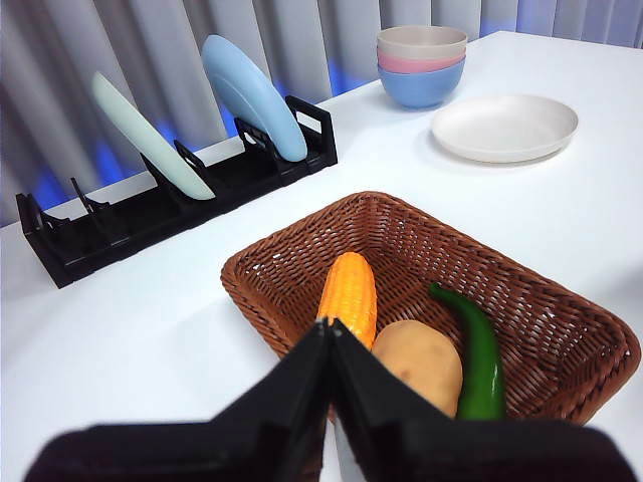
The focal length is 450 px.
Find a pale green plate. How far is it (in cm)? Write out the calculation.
Position in the image: (151, 136)
Opposite edges: (138, 151), (158, 131)
Apparent size = √((158 − 138)² + (151 − 131)²) = 28 px
Actual size ≈ 3.3 cm
Depth = focal length × actual size / apparent size = 450 × 3.3 / 28 = 53.0 cm
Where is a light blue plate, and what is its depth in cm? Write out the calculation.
Position in the image: (253, 94)
Opposite edges: (203, 43), (304, 159)
Apparent size = √((304 − 203)² + (159 − 43)²) = 154 px
Actual size ≈ 19.3 cm
Depth = focal length × actual size / apparent size = 450 × 19.3 / 154 = 56.4 cm
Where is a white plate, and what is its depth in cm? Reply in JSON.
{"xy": [504, 125], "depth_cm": 70.4}
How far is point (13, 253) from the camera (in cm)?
62.6
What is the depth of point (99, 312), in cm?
50.5
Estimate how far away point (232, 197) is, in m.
0.624
